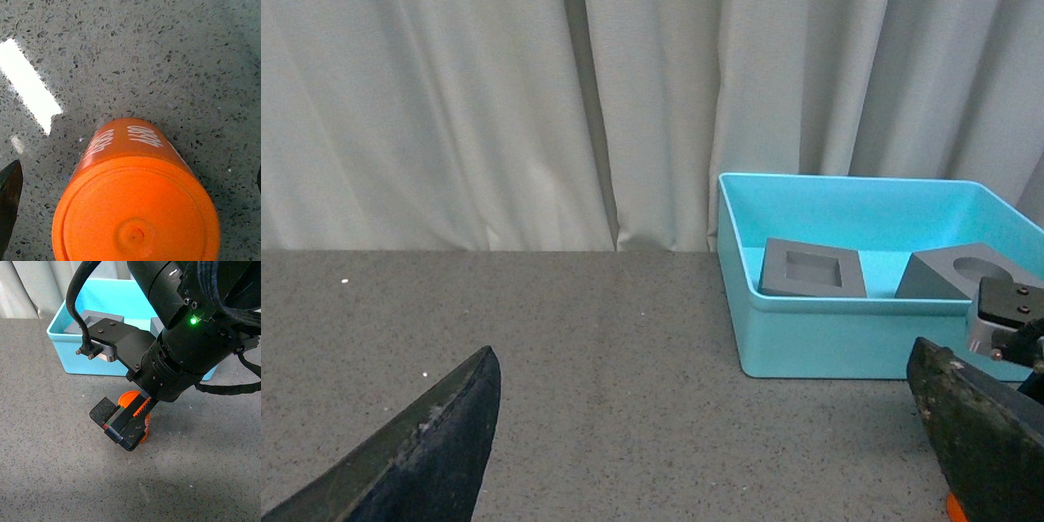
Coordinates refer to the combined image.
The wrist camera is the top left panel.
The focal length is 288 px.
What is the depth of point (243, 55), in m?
0.151
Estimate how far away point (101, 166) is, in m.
0.076
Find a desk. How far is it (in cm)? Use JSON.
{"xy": [169, 36], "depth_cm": 15.1}
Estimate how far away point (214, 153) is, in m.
0.154
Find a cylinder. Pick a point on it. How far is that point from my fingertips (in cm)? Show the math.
Where the fingertips would meet: at (133, 168), depth ≈ 10.0 cm
Cylinder: at (135, 215), depth ≈ 7.5 cm
Forward = object depth - fingertip depth = 7.5 - 10.0 = -2.5 cm
Right of the fingertips ≈ -0.1 cm
Down from the fingertips ≈ 0.7 cm
Total distance = √(forward² + right² + down²) = √((-2.5)² + (-0.1)² + 0.7²) = 2.6 cm
